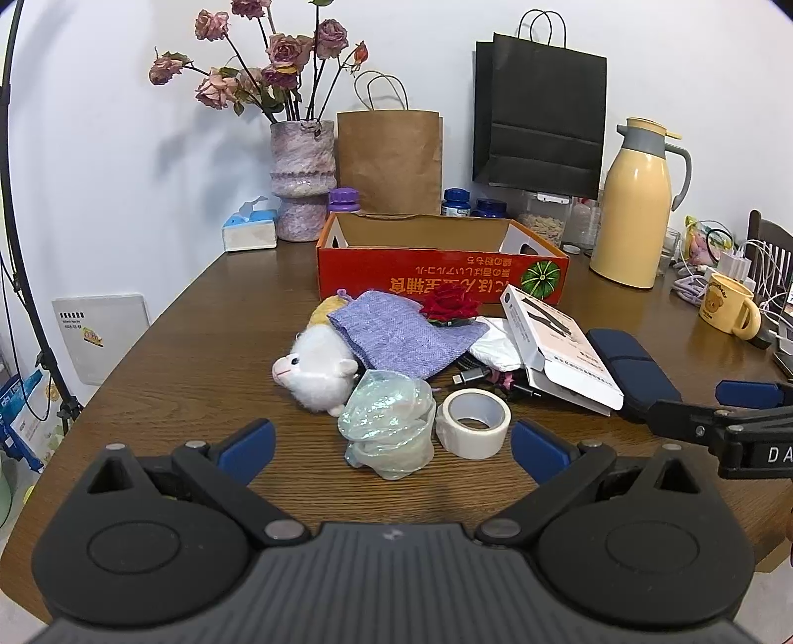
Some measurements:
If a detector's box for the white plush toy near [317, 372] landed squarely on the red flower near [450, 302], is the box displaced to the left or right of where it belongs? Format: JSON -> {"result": "right"}
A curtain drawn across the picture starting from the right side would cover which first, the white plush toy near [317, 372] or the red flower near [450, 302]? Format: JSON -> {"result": "the red flower"}
